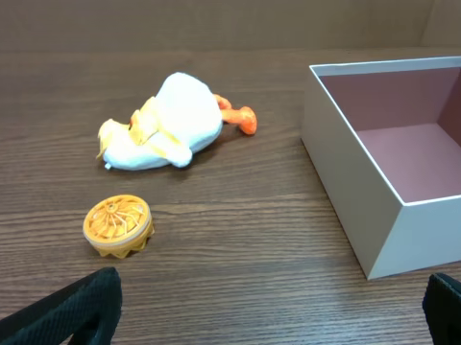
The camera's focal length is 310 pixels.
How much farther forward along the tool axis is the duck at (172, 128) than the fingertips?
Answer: ~22.0 cm
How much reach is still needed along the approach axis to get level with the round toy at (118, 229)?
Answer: ~12.9 cm
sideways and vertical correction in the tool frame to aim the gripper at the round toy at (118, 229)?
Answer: Left 12.3 cm and down 7.5 cm
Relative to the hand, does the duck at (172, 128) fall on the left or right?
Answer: Left
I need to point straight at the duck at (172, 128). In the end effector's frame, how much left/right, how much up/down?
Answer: Left 9.9 cm and down 2.2 cm
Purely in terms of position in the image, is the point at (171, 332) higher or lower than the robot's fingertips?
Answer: Lower
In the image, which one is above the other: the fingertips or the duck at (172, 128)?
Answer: The duck at (172, 128)
